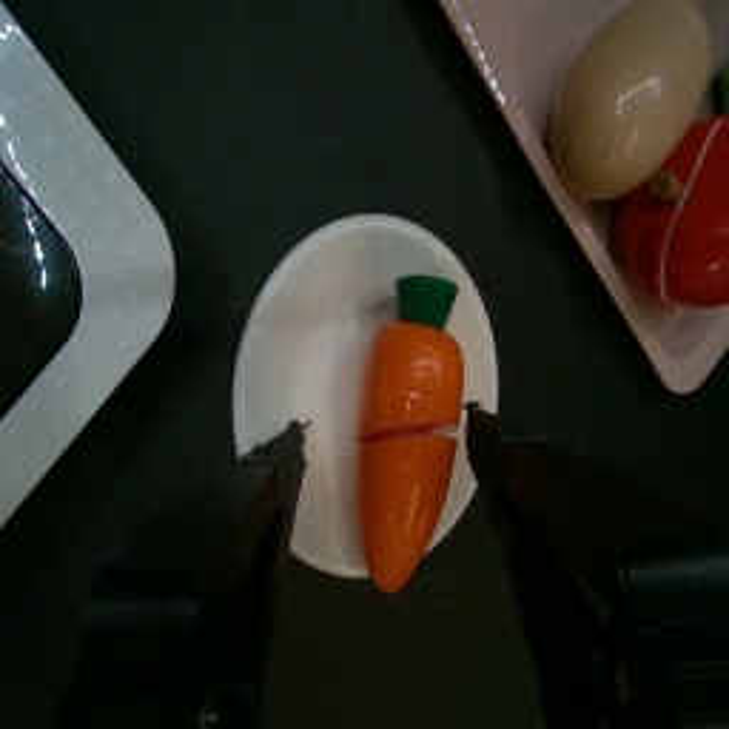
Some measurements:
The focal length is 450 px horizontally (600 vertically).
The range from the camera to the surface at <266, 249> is 160 millimetres.
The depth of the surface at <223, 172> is 155 millimetres.
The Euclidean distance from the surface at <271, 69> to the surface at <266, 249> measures 48 millimetres.
